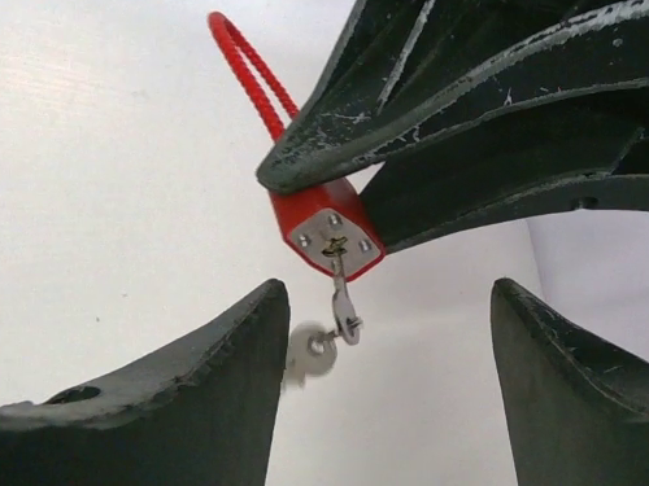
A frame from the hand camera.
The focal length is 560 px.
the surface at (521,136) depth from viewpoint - 6.3 in
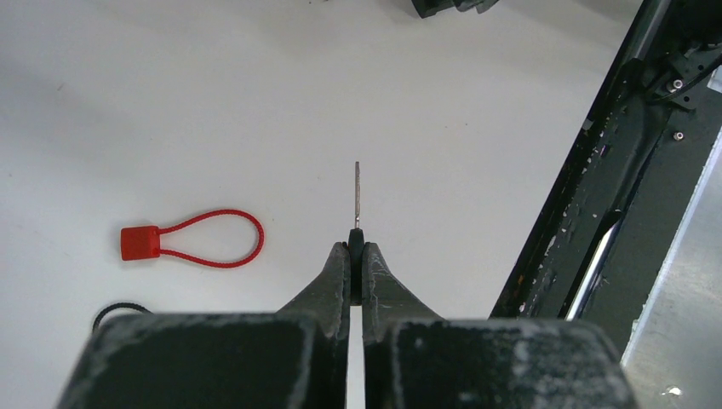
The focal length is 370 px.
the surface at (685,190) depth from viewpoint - 15.7 in
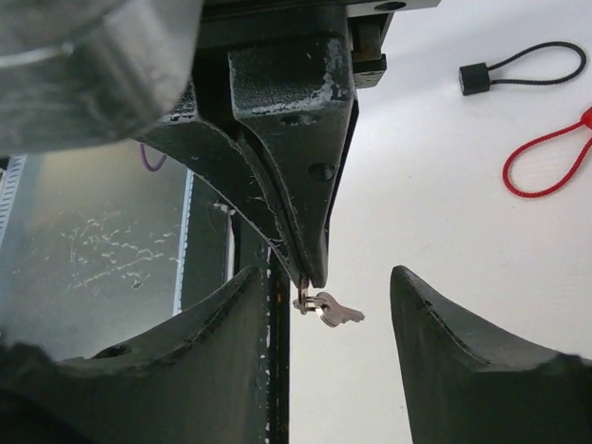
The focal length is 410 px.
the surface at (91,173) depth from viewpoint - 26.3 in
